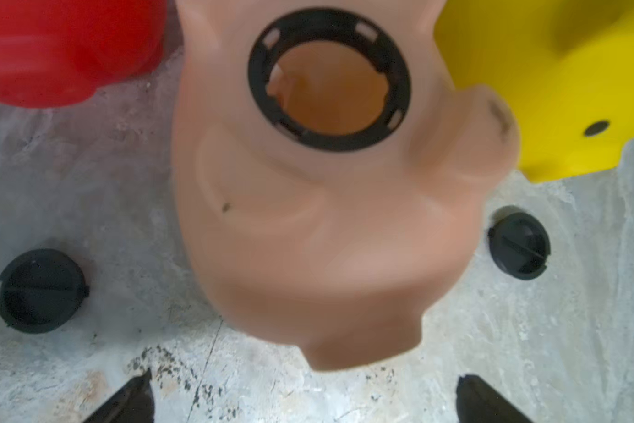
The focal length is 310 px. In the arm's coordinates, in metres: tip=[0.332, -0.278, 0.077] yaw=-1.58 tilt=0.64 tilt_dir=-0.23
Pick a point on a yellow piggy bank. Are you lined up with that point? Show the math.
Yellow piggy bank: at (592, 21)
Going straight down, the gripper lands at: (282, 335)
Offset right in the picture: about 0.093 m
Offset up in the picture: about 0.110 m
Picture right, in the arm's axes = (cos(yaw), sin(yaw)) = (cos(-1.58), sin(-1.58)) = (-0.009, -1.000)
Picture up, in the arm's axes = (-sin(yaw), cos(yaw)) = (1.000, -0.009)
Move = offset right * picture right + offset up * picture up = 0.093 * (-0.009, -1.000) + 0.110 * (1.000, -0.009) = (0.109, -0.094) m
Goal = tip + move = (0.332, -0.278) + (0.109, -0.094) = (0.441, -0.372) m
Length of the move = sqrt(0.109^2 + (-0.094)^2) = 0.144 m
Lined up (within 0.02 m)? 0.144 >= 0.02, so no
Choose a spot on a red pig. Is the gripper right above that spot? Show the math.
Red pig: at (33, 14)
Going straight down, the gripper lands at: (282, 335)
Offset right in the picture: about -0.082 m
Offset up in the picture: about 0.103 m
Picture right, in the arm's axes = (cos(yaw), sin(yaw)) = (cos(-1.58), sin(-1.58)) = (-0.009, -1.000)
Picture up, in the arm's axes = (-sin(yaw), cos(yaw)) = (1.000, -0.009)
Move = offset right * picture right + offset up * picture up = -0.082 * (-0.009, -1.000) + 0.103 * (1.000, -0.009) = (0.104, 0.081) m
Goal = tip + move = (0.332, -0.278) + (0.104, 0.081) = (0.436, -0.197) m
Length of the move = sqrt(0.104^2 + 0.081^2) = 0.132 m
Lined up (within 0.02 m)? 0.132 >= 0.02, so no
